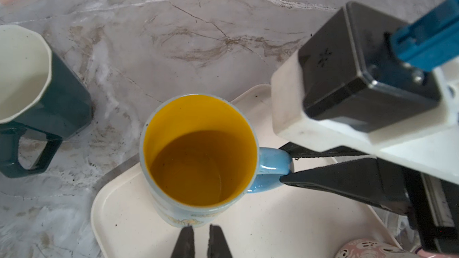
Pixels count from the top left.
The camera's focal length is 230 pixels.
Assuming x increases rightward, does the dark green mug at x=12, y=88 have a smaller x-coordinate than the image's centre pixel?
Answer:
Yes
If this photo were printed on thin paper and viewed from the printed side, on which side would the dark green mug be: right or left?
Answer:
Left
